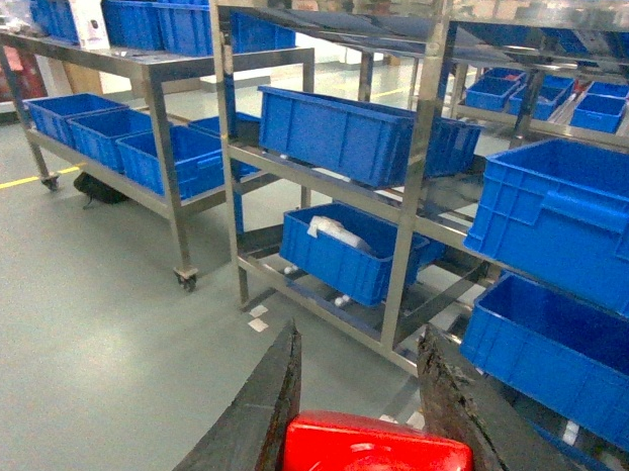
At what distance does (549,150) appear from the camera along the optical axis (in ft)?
3.05

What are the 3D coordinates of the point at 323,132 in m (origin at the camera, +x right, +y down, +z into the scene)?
(0.022, -0.272, 1.081)

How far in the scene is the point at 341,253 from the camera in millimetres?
1281

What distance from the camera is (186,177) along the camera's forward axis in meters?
1.55

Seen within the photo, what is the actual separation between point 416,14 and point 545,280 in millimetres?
526

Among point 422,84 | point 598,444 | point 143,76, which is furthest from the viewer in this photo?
point 143,76

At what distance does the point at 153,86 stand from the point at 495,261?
45.45 inches

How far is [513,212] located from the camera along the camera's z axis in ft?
2.13

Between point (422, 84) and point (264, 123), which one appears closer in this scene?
point (422, 84)

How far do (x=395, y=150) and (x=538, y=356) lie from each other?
60.5 centimetres

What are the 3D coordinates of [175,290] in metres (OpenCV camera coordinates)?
(-0.591, 0.236, 1.726)

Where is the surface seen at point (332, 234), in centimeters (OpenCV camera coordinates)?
(5.6, 0.0, 130.6)

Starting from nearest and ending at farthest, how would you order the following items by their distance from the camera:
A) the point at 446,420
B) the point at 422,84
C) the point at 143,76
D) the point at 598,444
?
the point at 446,420, the point at 422,84, the point at 598,444, the point at 143,76

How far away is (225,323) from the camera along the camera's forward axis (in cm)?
156.0

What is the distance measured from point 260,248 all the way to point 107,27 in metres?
1.19

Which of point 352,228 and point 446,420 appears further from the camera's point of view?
point 352,228

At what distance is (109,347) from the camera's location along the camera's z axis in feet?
4.72

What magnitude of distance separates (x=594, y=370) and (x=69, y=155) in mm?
2292

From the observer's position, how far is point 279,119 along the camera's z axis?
1177mm

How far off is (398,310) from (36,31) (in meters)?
2.22

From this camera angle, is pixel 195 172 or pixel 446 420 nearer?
pixel 446 420

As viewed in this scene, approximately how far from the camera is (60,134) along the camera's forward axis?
2107mm

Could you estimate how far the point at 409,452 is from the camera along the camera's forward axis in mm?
68
